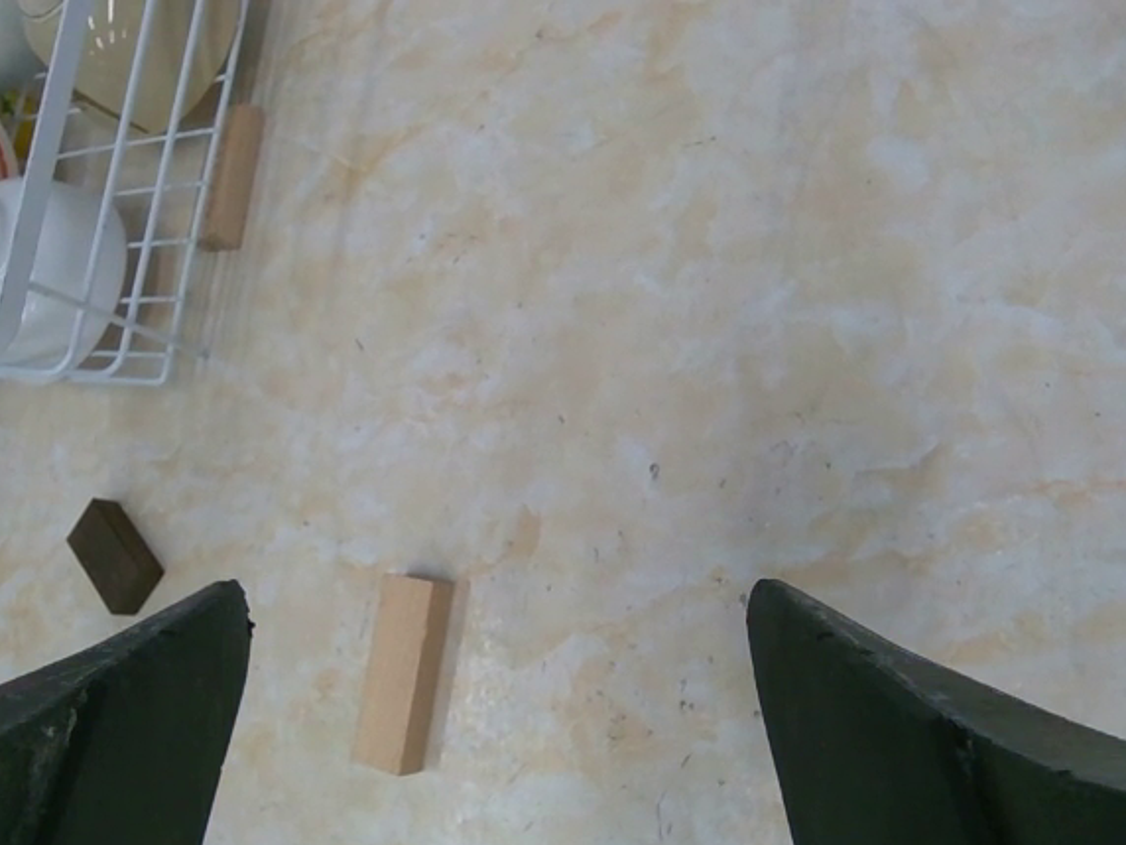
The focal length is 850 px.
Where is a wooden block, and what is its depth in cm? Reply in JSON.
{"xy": [412, 615], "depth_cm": 33.3}
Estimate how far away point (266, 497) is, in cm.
40.2
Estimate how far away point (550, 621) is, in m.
0.321
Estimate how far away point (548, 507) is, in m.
0.329
